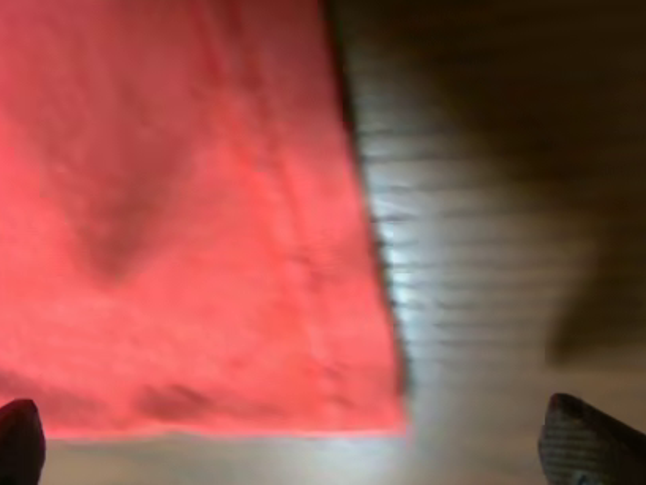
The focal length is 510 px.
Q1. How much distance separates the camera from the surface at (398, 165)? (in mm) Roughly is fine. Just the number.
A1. 89

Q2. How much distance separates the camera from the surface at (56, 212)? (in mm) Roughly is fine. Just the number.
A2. 104

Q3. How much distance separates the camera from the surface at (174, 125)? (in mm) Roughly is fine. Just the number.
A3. 91

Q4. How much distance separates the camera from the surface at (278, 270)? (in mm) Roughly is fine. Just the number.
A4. 104

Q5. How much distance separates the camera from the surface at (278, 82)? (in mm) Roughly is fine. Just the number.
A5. 85

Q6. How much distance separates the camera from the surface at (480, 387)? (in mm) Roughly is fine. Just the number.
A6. 112

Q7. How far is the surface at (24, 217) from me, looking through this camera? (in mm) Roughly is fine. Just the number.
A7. 105

